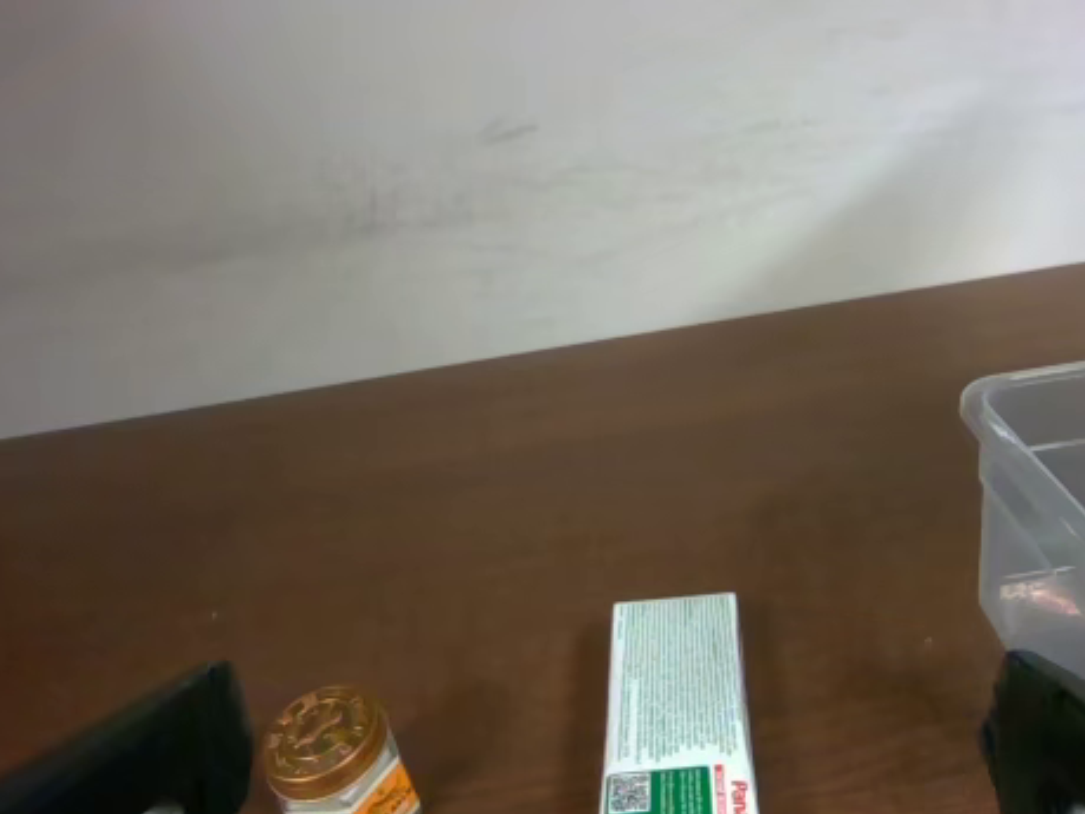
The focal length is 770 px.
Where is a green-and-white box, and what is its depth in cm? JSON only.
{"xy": [678, 775], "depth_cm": 24.4}
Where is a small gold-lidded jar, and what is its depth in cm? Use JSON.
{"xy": [336, 775], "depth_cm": 23.8}
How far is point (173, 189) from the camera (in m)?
0.56
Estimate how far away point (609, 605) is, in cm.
35.9
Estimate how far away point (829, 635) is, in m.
0.32
